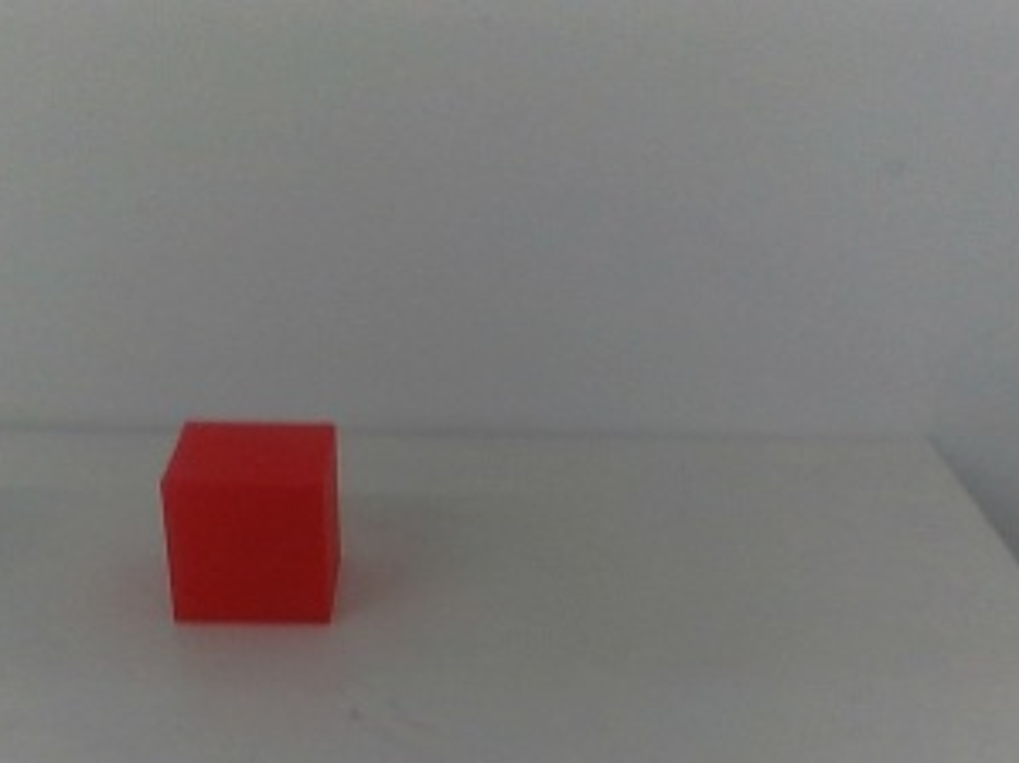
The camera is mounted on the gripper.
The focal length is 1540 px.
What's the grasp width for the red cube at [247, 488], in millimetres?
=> 53
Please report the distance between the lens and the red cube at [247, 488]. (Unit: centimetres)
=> 47.4
